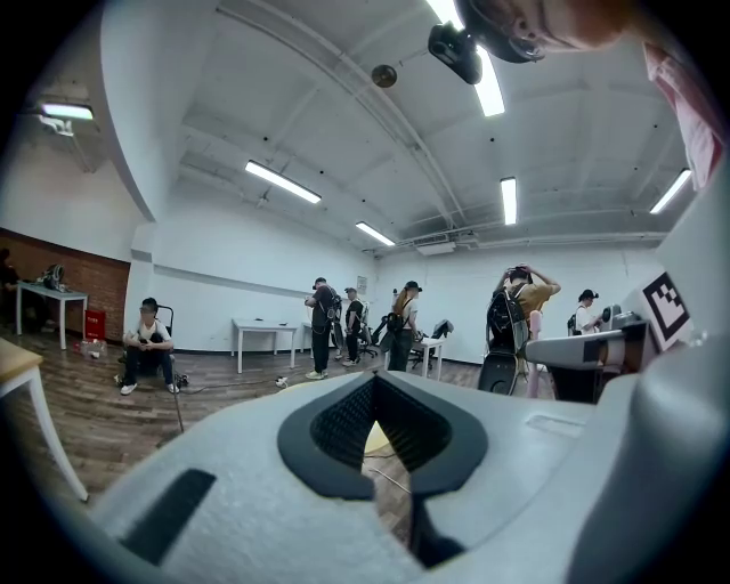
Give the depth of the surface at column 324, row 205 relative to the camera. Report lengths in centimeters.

~342.9 centimeters

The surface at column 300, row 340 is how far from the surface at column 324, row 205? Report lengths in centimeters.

~307.2 centimeters

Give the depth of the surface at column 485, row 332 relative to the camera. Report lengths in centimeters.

~338.7 centimeters

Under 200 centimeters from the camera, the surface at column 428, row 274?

nope

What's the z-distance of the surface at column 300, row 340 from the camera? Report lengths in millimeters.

~3780 millimeters

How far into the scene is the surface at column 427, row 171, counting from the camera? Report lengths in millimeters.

~2390 millimeters

